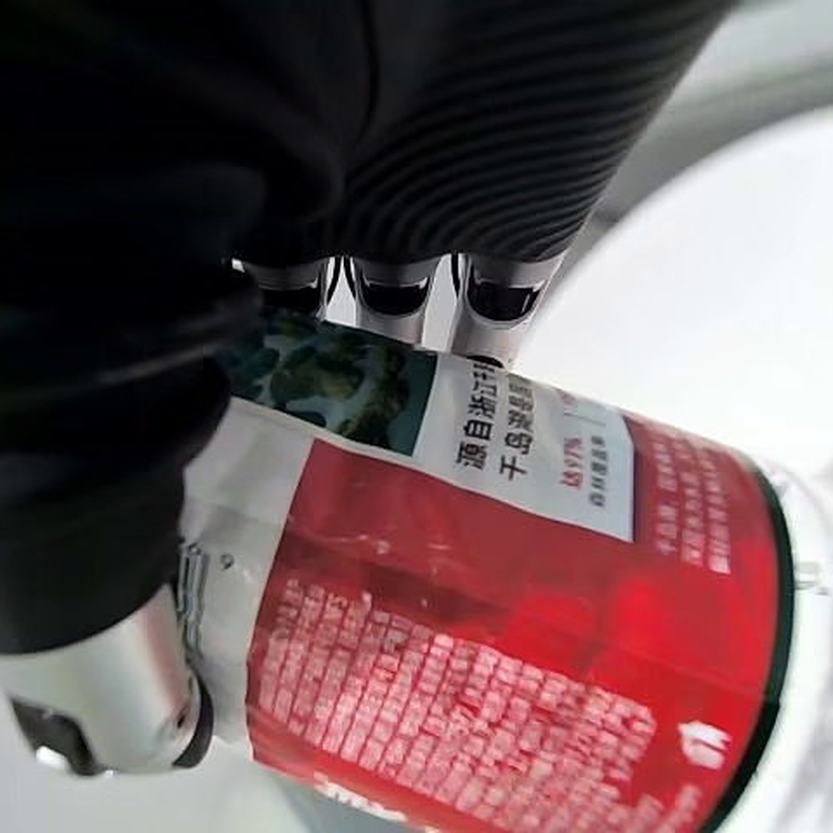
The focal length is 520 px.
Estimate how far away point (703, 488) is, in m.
0.10
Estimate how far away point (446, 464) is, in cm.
9.4
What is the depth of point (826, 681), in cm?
7.9
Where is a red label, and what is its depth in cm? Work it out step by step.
Position in the image: (479, 663)
Endpoints: (258, 622), (777, 627)
Span in pixels = sqrt((777 - 258)**2 + (627 - 622)**2) = 519 px
Actual span ~ 8.2 cm
Distance from the camera = focal length * actual span / span in pixels = 520 * 8.2 / 519 = 8.2 cm
